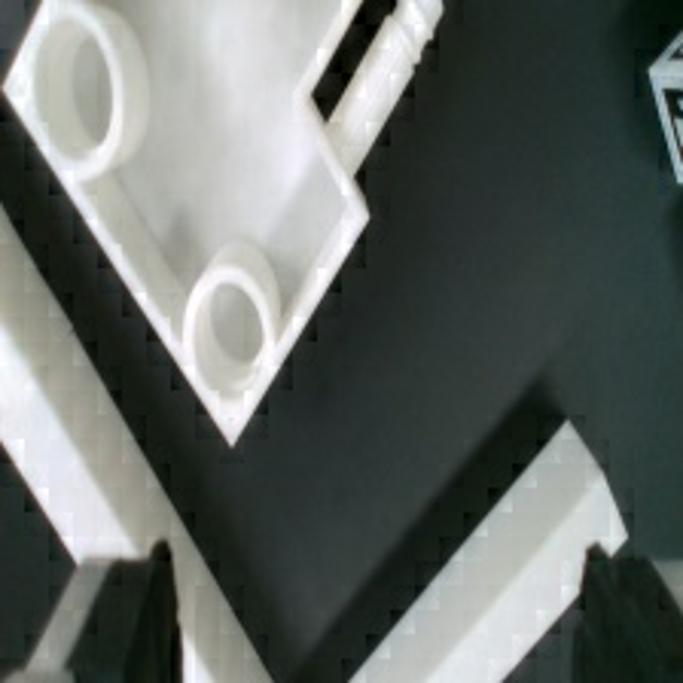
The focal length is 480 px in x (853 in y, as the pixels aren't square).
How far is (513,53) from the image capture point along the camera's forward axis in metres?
0.188

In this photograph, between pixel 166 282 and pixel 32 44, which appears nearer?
pixel 32 44

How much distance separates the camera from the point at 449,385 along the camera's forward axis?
0.210 meters

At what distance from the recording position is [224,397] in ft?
0.582

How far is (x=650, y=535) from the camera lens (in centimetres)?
22.5

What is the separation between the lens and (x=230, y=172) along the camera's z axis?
0.190 metres

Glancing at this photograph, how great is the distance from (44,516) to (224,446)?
83 mm

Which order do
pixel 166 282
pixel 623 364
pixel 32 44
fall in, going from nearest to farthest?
pixel 32 44 → pixel 166 282 → pixel 623 364

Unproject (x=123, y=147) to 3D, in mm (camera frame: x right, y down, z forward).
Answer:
(-78, -37, 168)

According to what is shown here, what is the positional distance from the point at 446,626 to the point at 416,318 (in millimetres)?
75

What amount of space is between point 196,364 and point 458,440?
113 mm

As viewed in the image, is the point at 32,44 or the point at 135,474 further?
the point at 135,474

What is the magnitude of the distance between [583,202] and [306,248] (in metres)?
0.114

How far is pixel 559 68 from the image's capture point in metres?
0.189

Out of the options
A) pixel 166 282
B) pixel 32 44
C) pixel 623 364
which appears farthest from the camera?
pixel 623 364

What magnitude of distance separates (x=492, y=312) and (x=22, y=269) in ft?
0.622

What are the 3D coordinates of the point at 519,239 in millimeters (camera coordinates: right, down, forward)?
(72, -23, 200)

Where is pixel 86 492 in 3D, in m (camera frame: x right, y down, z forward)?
(-0.097, 0.033, 0.182)

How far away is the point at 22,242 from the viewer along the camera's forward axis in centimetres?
19.4

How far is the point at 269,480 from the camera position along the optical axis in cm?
21.5

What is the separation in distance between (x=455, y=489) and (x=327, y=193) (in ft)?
0.311

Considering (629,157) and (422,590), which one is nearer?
(629,157)

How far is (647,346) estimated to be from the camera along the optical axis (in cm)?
20.9
